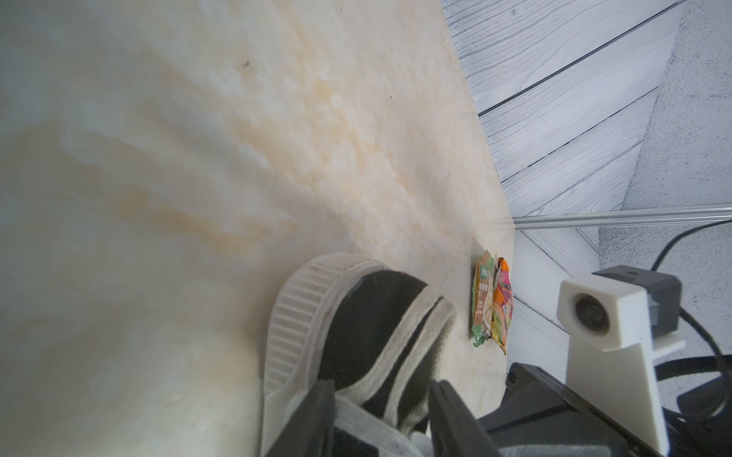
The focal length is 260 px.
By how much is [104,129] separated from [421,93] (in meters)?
0.27

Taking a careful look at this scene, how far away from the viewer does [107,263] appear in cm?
8.7

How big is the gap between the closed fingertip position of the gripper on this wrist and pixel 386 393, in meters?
0.01

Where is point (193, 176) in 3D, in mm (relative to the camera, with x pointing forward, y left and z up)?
(107, 76, 26)

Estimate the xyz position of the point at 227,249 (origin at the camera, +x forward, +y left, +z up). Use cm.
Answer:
(11.8, 6.8, -0.3)

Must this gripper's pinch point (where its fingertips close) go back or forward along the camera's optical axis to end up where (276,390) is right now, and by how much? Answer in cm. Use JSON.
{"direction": "forward", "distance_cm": 2.4}

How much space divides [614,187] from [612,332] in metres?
0.67

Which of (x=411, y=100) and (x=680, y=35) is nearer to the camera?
(x=411, y=100)

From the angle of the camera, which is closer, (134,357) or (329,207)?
(134,357)

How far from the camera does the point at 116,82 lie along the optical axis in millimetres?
89

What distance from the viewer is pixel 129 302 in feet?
0.30

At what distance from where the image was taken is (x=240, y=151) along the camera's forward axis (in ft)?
0.40

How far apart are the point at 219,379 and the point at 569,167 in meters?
0.70

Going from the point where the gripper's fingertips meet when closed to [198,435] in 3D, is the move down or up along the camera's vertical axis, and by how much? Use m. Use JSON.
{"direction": "down", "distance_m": 0.026}

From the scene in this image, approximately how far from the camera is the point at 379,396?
0.10 metres

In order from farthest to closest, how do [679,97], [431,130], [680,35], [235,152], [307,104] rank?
[679,97], [680,35], [431,130], [307,104], [235,152]

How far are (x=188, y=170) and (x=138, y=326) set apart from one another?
5.9cm

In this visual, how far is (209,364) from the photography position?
0.11 meters

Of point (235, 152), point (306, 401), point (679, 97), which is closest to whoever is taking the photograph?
point (306, 401)

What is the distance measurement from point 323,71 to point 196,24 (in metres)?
0.07

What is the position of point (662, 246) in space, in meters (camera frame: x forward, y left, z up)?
(0.629, -0.706, -0.007)

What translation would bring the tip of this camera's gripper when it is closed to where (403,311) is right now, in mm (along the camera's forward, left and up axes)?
(19, -12, 21)

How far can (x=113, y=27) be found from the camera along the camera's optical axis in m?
0.09

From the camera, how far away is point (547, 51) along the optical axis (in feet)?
1.25

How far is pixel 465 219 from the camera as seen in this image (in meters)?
0.41

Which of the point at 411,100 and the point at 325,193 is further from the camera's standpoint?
the point at 411,100

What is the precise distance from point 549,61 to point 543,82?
0.03 meters
